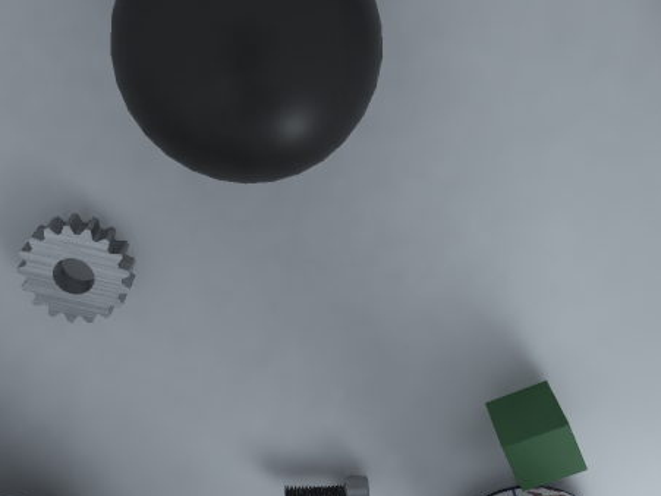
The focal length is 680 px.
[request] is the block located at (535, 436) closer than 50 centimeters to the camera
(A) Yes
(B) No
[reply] A
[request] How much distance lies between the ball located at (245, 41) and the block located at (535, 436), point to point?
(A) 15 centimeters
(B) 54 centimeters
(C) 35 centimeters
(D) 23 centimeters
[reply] A
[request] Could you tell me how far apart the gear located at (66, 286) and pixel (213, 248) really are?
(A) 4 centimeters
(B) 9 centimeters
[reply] A
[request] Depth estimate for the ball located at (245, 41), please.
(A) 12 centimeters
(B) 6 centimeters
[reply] A
